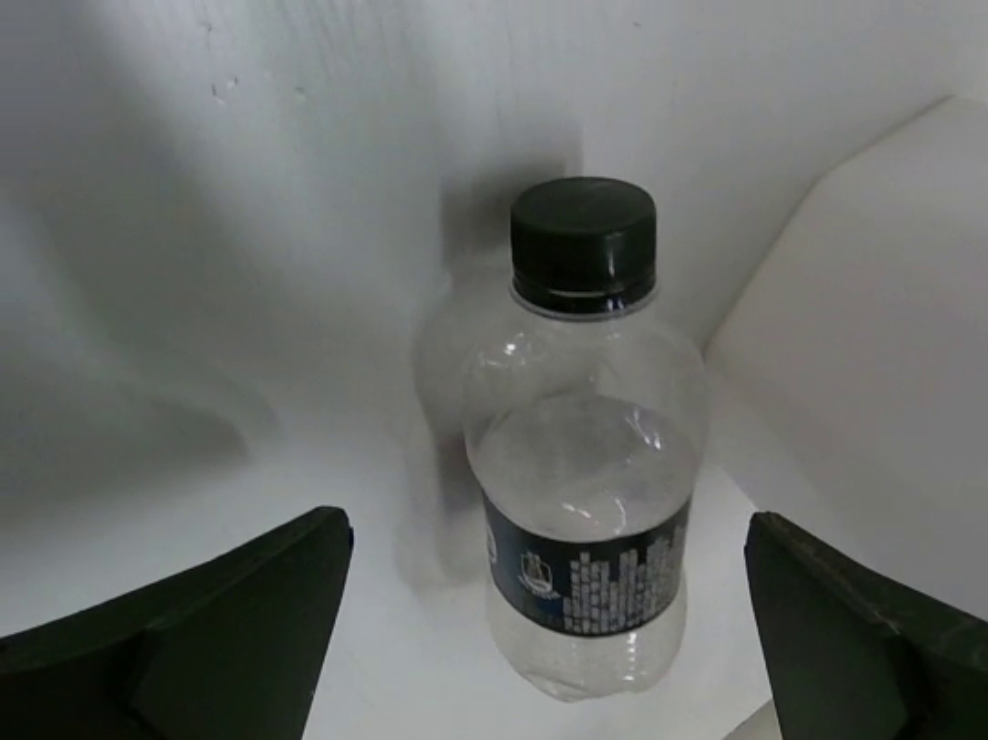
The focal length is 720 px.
The distance from the camera to the black cap seen at (580, 228) comes out to 5.4 in.
Lining my fingers up with the black cap seen at (580, 228) takes a sideways move of 0.3 in to the right.
